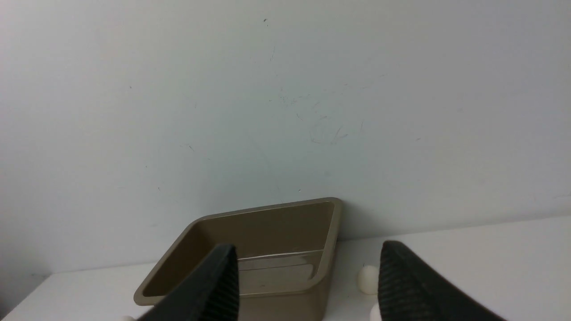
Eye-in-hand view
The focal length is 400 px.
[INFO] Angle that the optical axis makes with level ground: 21 degrees
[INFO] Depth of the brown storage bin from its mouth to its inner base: 90 millimeters
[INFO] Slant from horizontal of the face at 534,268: 0 degrees
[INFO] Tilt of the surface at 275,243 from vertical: 8 degrees
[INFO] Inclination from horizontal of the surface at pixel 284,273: 1 degree
